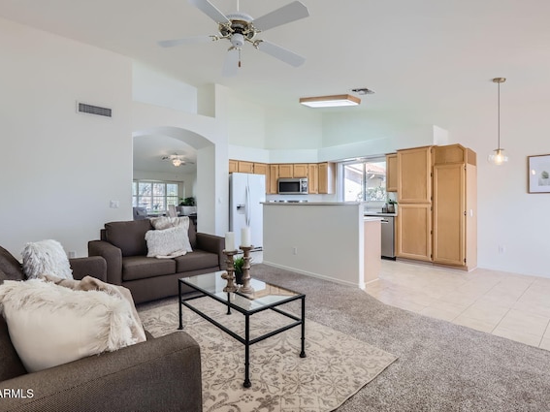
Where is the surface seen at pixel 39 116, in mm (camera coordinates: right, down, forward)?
(-3118, -1183, 3891)

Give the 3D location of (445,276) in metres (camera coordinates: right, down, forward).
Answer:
(2.63, 1.09, 4.52)

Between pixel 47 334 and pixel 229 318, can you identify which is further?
pixel 229 318

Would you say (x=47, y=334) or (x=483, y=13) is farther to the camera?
(x=483, y=13)

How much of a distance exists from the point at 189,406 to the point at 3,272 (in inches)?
56.5

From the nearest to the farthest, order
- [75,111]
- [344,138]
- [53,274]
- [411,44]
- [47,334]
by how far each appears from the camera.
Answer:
[47,334] < [53,274] < [411,44] < [75,111] < [344,138]

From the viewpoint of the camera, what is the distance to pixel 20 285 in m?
1.07

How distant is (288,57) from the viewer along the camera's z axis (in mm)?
2839

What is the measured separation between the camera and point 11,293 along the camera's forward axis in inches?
39.6

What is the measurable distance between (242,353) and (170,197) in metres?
10.8

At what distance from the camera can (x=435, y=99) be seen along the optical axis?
5.06 meters

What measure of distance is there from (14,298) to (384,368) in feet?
6.82

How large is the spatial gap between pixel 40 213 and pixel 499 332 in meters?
5.35

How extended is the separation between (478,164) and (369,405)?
16.3 feet

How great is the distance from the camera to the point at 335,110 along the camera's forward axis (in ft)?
23.4

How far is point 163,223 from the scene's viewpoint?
3762 mm

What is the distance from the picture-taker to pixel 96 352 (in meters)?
0.93

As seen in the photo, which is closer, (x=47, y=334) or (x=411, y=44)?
(x=47, y=334)

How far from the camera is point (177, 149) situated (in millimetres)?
9074

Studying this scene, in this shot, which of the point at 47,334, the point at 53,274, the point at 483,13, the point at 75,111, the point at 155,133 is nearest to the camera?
the point at 47,334

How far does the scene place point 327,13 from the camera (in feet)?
9.64

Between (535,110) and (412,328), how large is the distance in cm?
426

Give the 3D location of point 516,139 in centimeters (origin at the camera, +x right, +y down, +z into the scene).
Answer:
(390, -108, 474)
